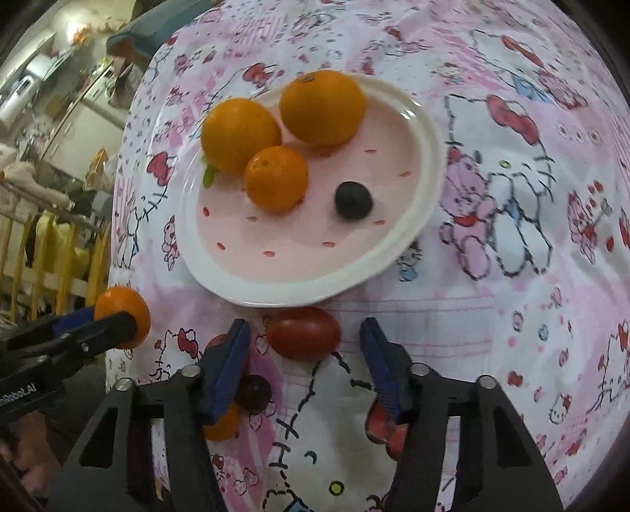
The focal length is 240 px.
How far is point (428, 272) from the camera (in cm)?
11.3
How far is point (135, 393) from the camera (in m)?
0.060
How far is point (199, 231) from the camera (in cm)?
17.0
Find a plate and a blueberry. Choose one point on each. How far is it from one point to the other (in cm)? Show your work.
Plate: pixel (298, 256), depth ≈ 14.8 cm
Blueberry: pixel (353, 199), depth ≈ 13.4 cm
Gap across the image ≈ 4.5 cm
Depth gap = 14.8 − 13.4 = 1.4 cm
Straight-line distance = √(gap across the image² + depth gap²) = √(4.5² + 1.4²) = 4.7 cm
